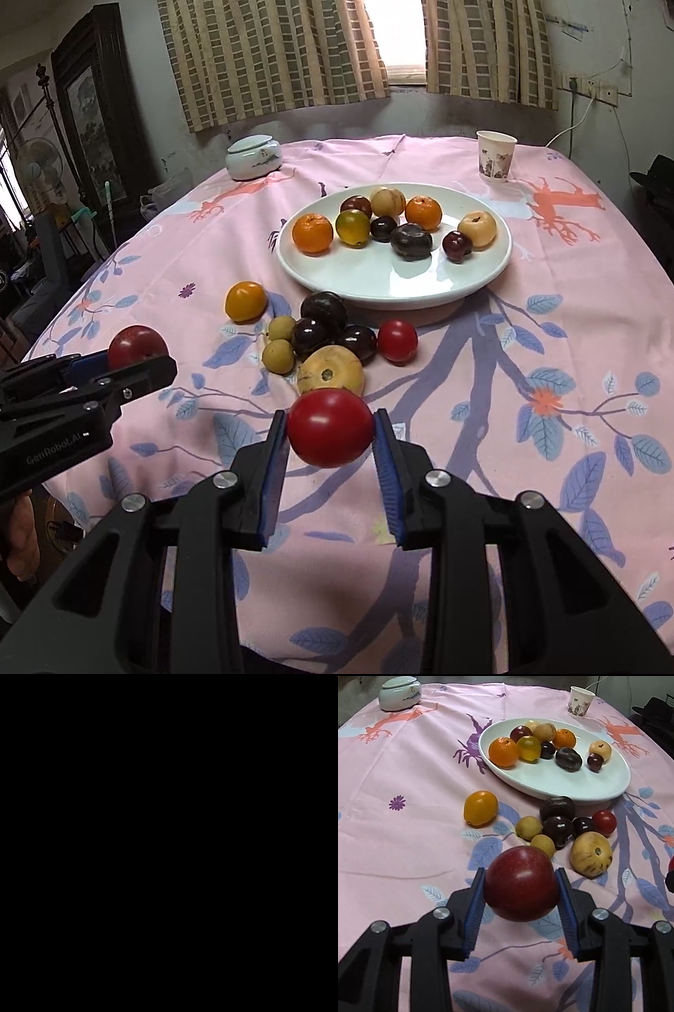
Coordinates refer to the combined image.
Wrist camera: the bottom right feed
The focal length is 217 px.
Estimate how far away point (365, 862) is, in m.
0.19
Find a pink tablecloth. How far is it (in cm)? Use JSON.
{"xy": [380, 792], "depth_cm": 26.4}
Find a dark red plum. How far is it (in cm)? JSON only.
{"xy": [521, 883], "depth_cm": 9.6}
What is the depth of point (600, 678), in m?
1.08
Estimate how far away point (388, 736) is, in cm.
37.3
